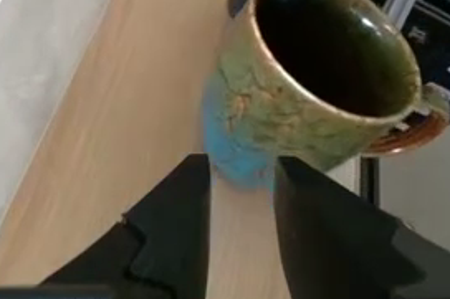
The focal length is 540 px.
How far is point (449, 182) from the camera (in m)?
1.771
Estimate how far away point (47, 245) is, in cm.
31.8
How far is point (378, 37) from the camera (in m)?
0.292
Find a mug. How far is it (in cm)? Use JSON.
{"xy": [283, 113], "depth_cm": 26.9}
